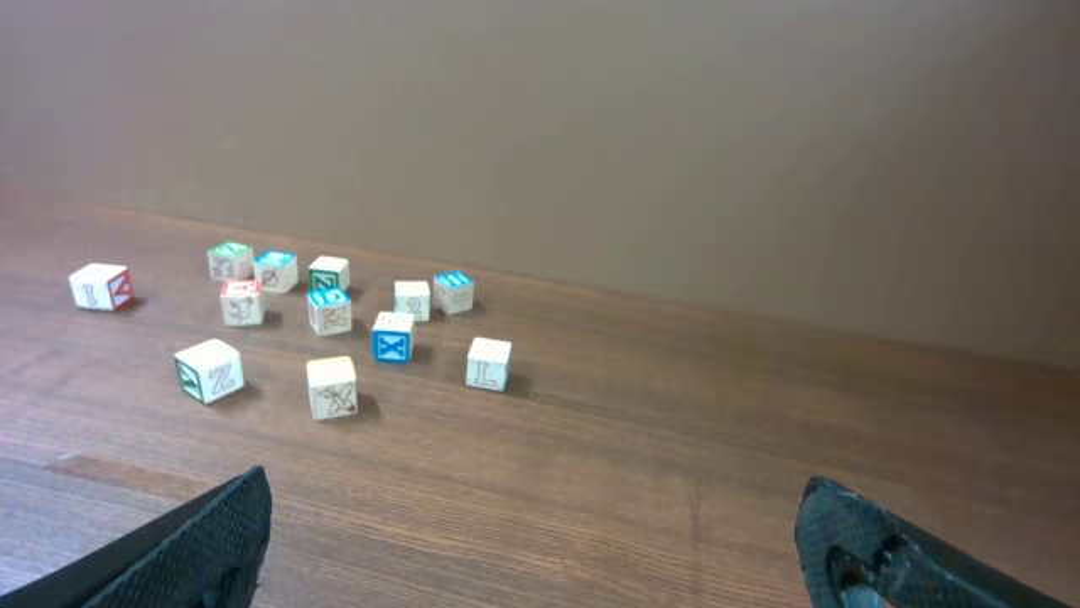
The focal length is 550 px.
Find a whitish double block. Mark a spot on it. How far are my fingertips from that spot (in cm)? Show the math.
Where the fingertips would meet: at (533, 503), depth ≈ 9.5 cm
Whitish double block: at (208, 362), depth ≈ 37.2 cm
Ahead = object depth - fingertip depth = 37.2 - 9.5 = 27.7 cm
Right of the fingertips ≈ -22.3 cm
Down from the fingertips ≈ 0.6 cm
Total distance = sqrt(ahead^2 + right^2 + down^2) = sqrt(27.7^2 + (-22.3)^2 + 0.6^2) = 35.6 cm
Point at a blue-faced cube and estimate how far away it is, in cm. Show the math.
Location: (392, 331)
Edge pixels: (391, 362), (394, 313)
Apparent span = sqrt((394 - 391)^2 + (362 - 313)^2) = 49 px
Actual span ≈ 4.0 cm
Depth = focal length * actual span / apparent span = 550 * 4.0 / 49 = 44.9 cm
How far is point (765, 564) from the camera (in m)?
0.311
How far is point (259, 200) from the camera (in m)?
0.656
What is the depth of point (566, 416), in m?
0.412
